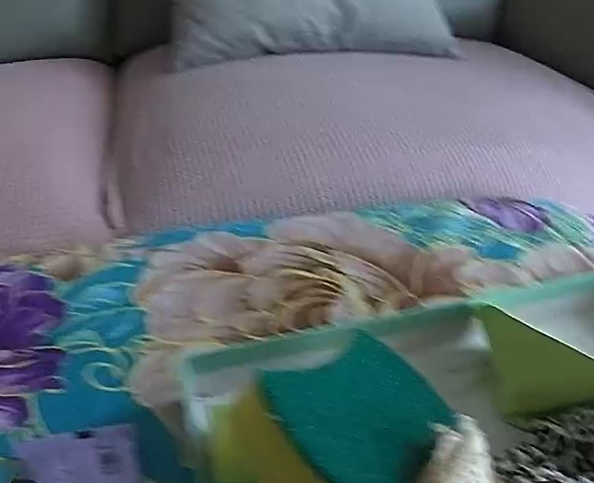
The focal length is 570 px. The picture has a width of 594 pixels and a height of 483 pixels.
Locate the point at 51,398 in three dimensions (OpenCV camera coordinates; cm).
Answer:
(-13.3, 8.1, 27.6)

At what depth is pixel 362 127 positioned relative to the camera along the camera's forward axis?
0.568 meters

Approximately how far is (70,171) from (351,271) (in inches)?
12.18

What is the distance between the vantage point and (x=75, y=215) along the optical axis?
0.472 meters

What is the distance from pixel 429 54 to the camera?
0.787m

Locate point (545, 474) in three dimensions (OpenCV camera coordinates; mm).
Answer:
(107, 95, 210)

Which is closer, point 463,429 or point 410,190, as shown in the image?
point 463,429

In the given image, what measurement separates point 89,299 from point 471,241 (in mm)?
275

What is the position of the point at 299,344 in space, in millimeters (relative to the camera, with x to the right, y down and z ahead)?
(1, 53, 287)

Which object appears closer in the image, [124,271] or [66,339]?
[66,339]

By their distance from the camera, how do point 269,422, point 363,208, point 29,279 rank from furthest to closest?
point 363,208
point 29,279
point 269,422

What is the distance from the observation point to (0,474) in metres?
0.235

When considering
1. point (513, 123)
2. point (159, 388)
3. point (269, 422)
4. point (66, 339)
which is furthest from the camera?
point (513, 123)

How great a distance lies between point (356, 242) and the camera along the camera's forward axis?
408 millimetres

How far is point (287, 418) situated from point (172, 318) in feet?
0.538

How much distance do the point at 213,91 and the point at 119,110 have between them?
0.463 feet

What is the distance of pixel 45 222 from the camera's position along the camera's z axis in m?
0.450

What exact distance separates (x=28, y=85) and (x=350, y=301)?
0.573 metres

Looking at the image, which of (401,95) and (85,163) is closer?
(85,163)

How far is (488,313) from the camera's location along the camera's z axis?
0.976 ft

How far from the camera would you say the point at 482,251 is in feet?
1.327

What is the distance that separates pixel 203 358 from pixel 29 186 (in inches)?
12.07

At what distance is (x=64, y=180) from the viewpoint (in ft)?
1.658
